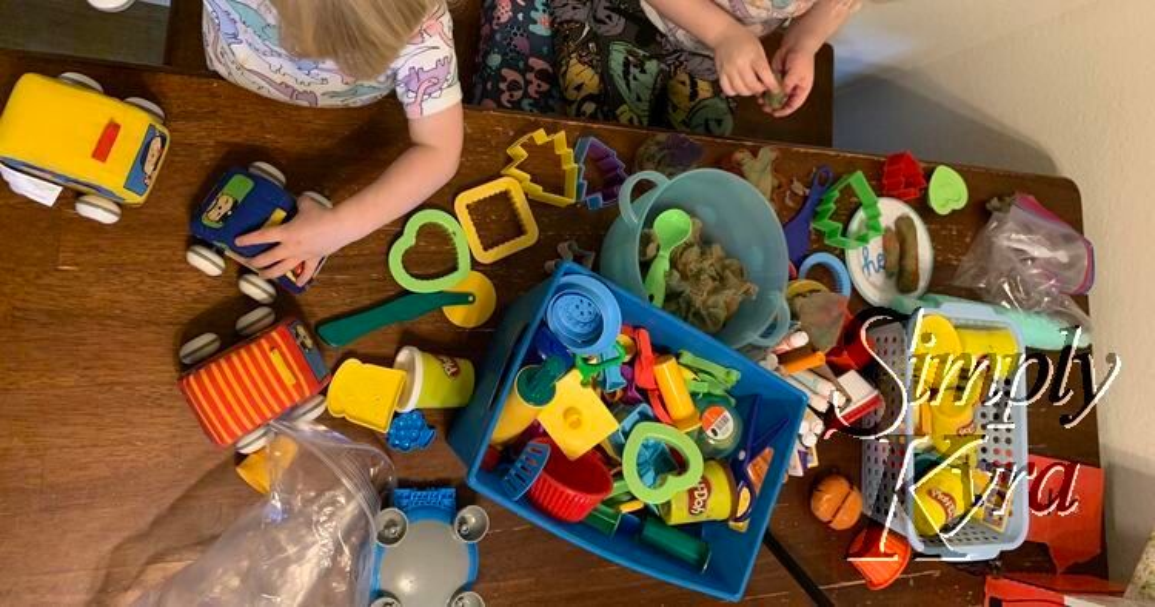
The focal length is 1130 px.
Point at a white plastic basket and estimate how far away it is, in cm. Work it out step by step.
Position in the image: (897, 447)
Edge pixels: (924, 308), (958, 558)
Size in the image = sqrt((958 - 924)**2 + (558 - 308)**2) = 252 px
True size ~ 27.8 cm
Depth = focal length * true size / size in the image = 1130 * 27.8 / 252 = 124.7 cm
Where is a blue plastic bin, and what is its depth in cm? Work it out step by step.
Position in the image: (584, 535)
Edge pixels: (485, 356), (769, 519)
Size in the image = sqrt((769 - 485)**2 + (519 - 356)**2) = 327 px
True size ~ 31.4 cm
Depth = focal length * true size / size in the image = 1130 * 31.4 / 327 = 108.5 cm
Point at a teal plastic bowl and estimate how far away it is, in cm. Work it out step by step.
Position in the image: (719, 227)
Edge pixels: (622, 187), (789, 308)
Size in the image = sqrt((789 - 622)**2 + (308 - 187)**2) = 206 px
True size ~ 20.6 cm
Depth = focal length * true size / size in the image = 1130 * 20.6 / 206 = 113.0 cm
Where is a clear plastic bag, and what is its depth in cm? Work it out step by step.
Position in the image: (1029, 261)
Edge pixels: (980, 233), (1086, 291)
Size in the image = sqrt((1086 - 980)**2 + (291 - 233)**2) = 121 px
True size ~ 14.7 cm
Depth = focal length * true size / size in the image = 1130 * 14.7 / 121 = 137.3 cm
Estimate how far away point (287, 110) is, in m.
1.10
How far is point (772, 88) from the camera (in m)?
1.21
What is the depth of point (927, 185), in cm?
136.2
